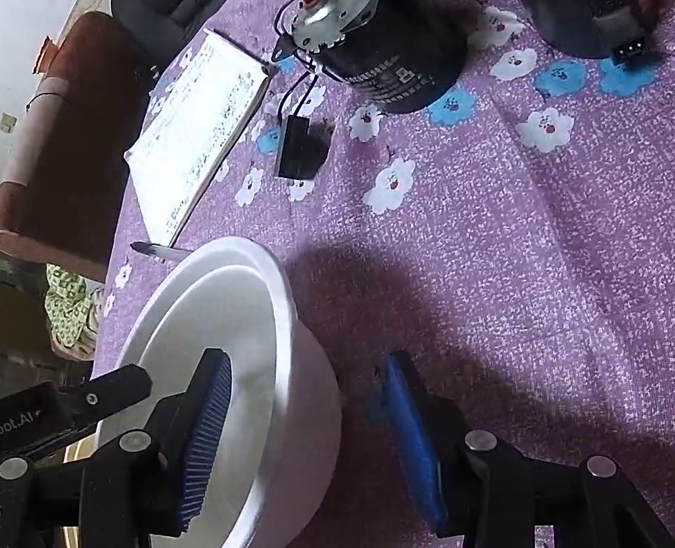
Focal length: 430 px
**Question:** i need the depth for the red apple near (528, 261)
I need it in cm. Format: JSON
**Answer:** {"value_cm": null}

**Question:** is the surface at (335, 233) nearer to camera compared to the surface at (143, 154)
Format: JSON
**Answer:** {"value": true}

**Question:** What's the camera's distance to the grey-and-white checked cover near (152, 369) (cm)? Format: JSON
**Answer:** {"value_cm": null}

